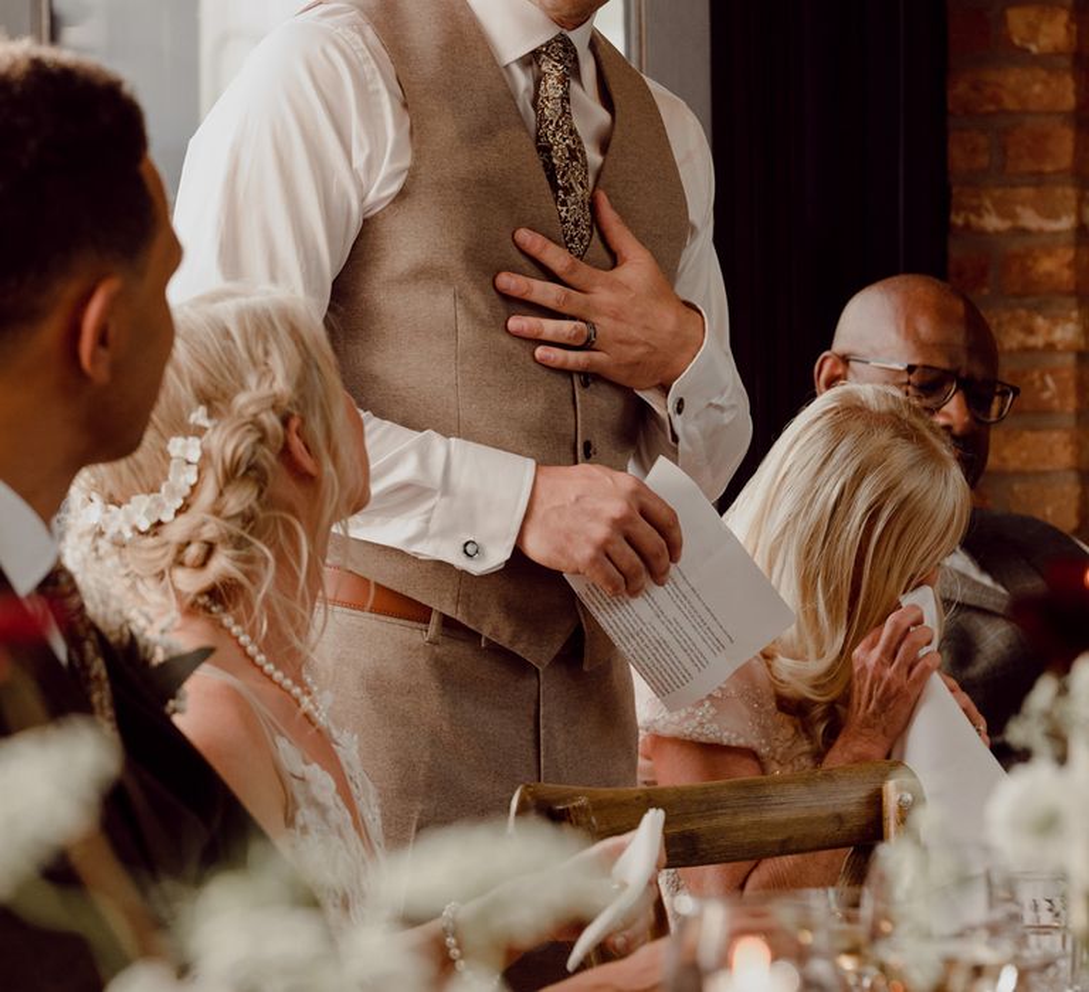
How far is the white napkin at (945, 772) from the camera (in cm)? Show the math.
Endpoints: (925, 585), (980, 920)
Real span ≈ 32.2 cm
Apparent span = √((980 − 925)² + (920 − 585)²) = 339 px
Focal length ≈ 2850 px
Depth = focal length × real span ÷ apparent span = 2850 × 32.2 ÷ 339 = 270.7 cm
